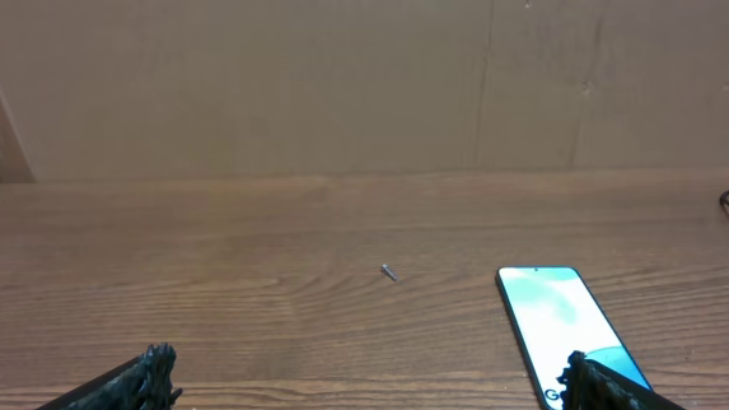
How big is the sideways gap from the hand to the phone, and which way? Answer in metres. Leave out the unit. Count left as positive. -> -0.151
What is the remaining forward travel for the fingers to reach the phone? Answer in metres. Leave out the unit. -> 0.190
